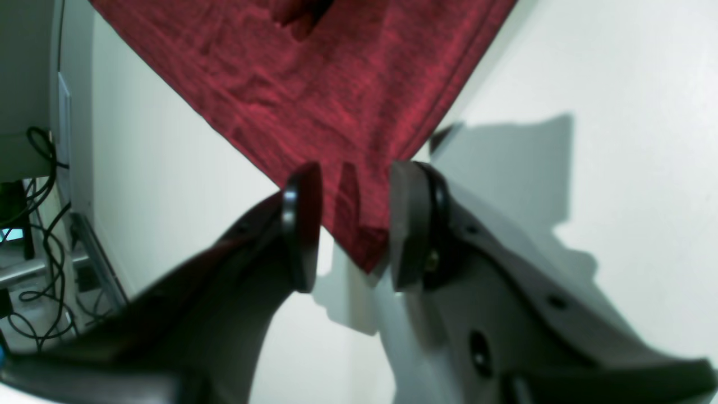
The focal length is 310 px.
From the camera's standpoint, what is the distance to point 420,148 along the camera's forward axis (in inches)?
3.99

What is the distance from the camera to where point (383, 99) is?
10.6 cm

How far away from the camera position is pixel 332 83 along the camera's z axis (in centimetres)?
11.9

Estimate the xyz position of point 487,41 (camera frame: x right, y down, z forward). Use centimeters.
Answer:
(3.4, -4.5, 8.3)

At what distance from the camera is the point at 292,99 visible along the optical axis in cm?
13.2

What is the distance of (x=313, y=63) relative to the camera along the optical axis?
0.123 m

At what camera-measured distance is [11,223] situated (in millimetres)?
422

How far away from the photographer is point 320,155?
12.8 centimetres

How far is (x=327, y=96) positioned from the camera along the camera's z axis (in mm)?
122

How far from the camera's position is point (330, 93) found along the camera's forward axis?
121 millimetres

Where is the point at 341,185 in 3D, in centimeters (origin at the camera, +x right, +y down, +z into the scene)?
(-1.0, -0.8, 12.3)

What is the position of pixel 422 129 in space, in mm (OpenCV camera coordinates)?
(19, -25, 100)
